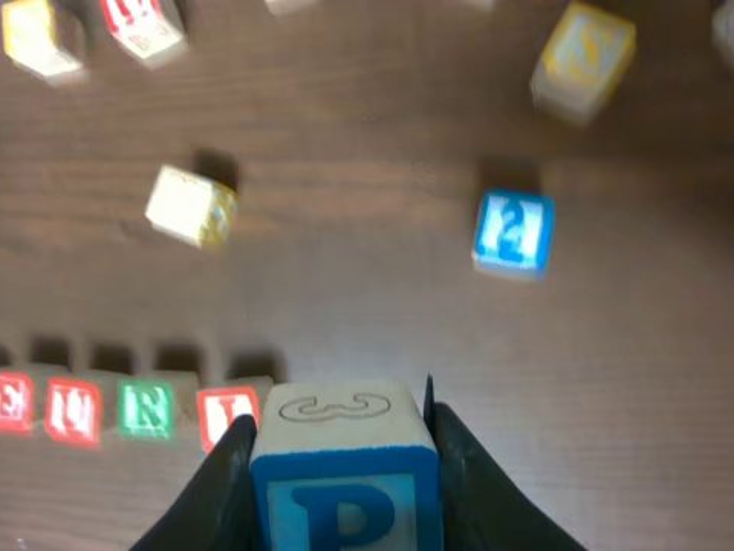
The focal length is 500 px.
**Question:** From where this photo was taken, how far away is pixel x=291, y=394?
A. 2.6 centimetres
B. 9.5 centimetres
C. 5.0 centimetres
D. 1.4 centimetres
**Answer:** B

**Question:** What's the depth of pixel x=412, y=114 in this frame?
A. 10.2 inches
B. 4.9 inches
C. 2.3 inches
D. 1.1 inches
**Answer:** A

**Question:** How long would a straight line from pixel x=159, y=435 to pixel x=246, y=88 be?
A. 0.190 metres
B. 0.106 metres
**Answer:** A

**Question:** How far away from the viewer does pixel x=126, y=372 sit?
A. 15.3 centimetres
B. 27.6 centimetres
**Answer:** B

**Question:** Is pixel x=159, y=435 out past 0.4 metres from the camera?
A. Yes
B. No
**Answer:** B

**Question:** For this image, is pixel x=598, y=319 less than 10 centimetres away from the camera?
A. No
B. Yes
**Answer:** A

